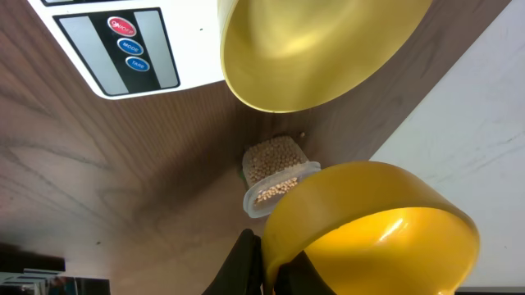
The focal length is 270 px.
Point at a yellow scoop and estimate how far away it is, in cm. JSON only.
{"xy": [387, 240], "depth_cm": 10.6}
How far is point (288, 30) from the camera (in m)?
0.180
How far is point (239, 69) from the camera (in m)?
0.161
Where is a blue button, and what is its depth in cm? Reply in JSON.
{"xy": [135, 62], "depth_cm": 18.0}
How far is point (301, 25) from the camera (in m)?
0.180
